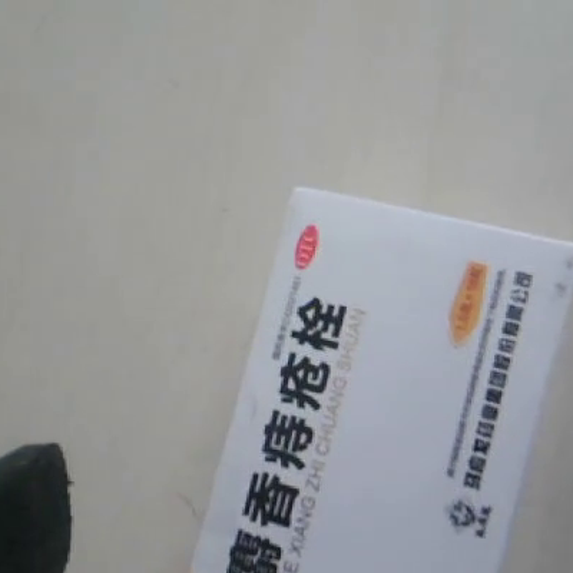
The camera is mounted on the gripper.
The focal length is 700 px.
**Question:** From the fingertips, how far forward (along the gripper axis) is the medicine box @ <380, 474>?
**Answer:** 0.9 centimetres.

